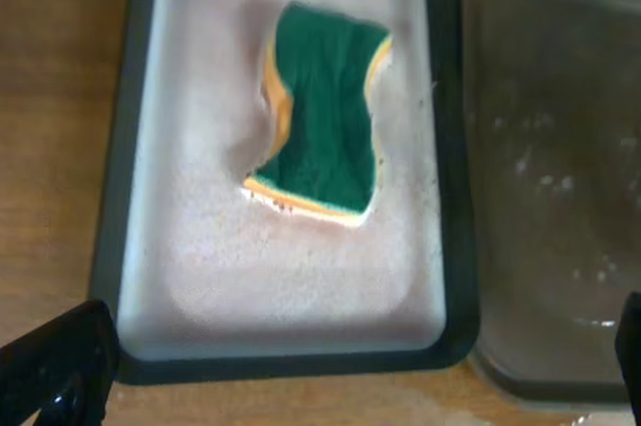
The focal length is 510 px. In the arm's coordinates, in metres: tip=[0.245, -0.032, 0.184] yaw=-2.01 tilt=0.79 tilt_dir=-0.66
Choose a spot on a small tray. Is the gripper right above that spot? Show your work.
Small tray: pixel (137, 176)
Going straight down, the gripper lands at: (289, 314)
Gap right in the picture ≈ -0.086 m
Gap up in the picture ≈ 0.069 m
Picture right, in the arm's axes = (cos(yaw), sin(yaw)) = (cos(-2.01), sin(-2.01)) = (-0.425, -0.905)
Picture up, in the arm's axes = (-sin(yaw), cos(yaw)) = (0.905, -0.425)
Move = gap right × picture right + gap up × picture up = -0.086 × (-0.425, -0.905) + 0.069 × (0.905, -0.425) = (0.099, 0.049) m
New position = tip + move = (0.245, -0.032) + (0.099, 0.049) = (0.344, 0.017) m
Length of the move = √(0.099² + 0.049²) = 0.110 m
Lined up (within 0.02 m)? 0.110 ≥ 0.02, so no
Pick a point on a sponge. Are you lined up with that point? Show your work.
Sponge: pixel (323, 111)
Going straight down, the gripper lands at: (289, 314)
Gap right in the picture ≈ 0.011 m
Gap up in the picture ≈ 0.107 m
Picture right, in the arm's axes = (cos(yaw), sin(yaw)) = (cos(-2.01), sin(-2.01)) = (-0.425, -0.905)
Picture up, in the arm's axes = (-sin(yaw), cos(yaw)) = (0.905, -0.425)
Move = gap right × picture right + gap up × picture up = 0.011 × (-0.425, -0.905) + 0.107 × (0.905, -0.425) = (0.092, -0.055) m
New position = tip + move = (0.245, -0.032) + (0.092, -0.055) = (0.337, -0.087) m
Length of the move = √(0.092² + (-0.055)²) = 0.107 m
Lined up (within 0.02 m)? 0.107 ≥ 0.02, so no
